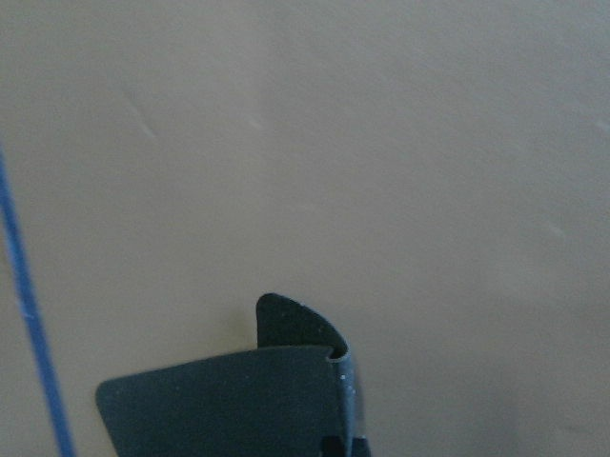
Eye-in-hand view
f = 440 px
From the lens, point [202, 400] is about 18.8 centimeters away.
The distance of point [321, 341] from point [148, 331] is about 7.9 centimeters.
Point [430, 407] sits 17.2 centimeters from the camera.
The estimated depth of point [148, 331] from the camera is 19.4 centimeters.
